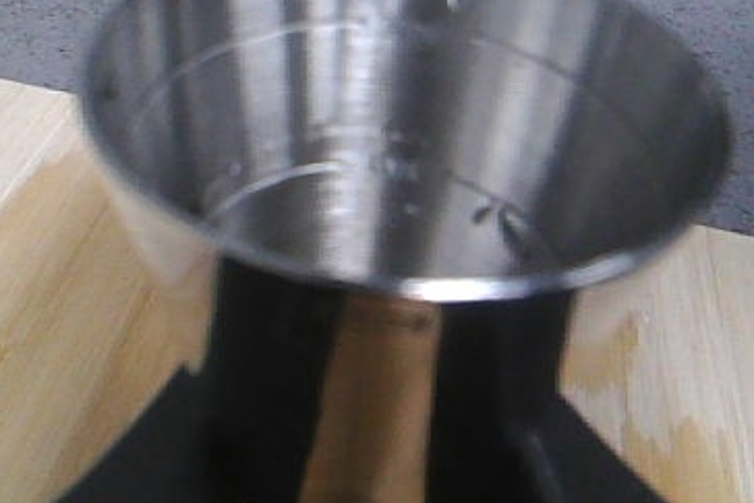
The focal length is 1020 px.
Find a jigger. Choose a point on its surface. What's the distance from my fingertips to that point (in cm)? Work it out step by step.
Where the fingertips would meet: at (355, 393), depth ≈ 11.6 cm
Jigger: at (380, 143), depth ≈ 9.9 cm
Forward = object depth − fingertip depth = 9.9 − 11.6 = -1.7 cm
Right of the fingertips ≈ 0.2 cm
Down from the fingertips ≈ -2.9 cm
Distance = √(forward² + right² + down²) = √((-1.7)² + 0.2² + (-2.9)²) = 3.4 cm
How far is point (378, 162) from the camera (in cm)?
9.9
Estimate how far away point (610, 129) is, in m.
0.088
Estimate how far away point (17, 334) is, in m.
0.224
